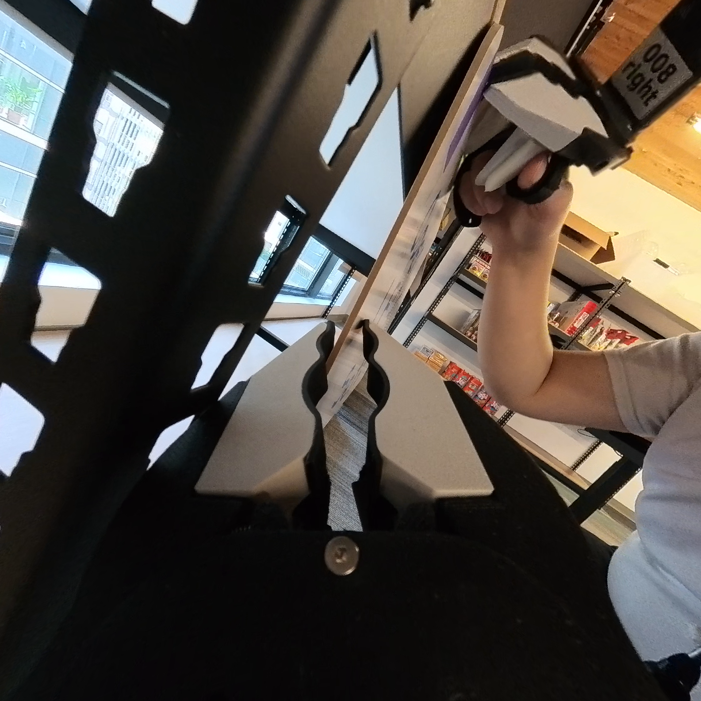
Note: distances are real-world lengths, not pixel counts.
Query: The point at (629, 329) is how far from the point at (574, 258)?
Result: About 1.23 metres.
Query: Estimate the camera's range to the point at (696, 493).
Result: About 0.28 metres.
Query: What's the camera's distance to the point at (574, 258)?
Result: About 2.66 metres.
Query: Looking at this photo, what's the depth of the point at (477, 317)?
Result: About 2.91 metres.
Query: how far away is the point at (479, 147) from the point at (618, 194)
Result: About 4.11 metres.
Query: Give the depth of the point at (618, 194) relative to the camera.
Result: About 3.00 metres.
Query: camera to the point at (357, 501) distance pls
Result: About 0.30 metres.
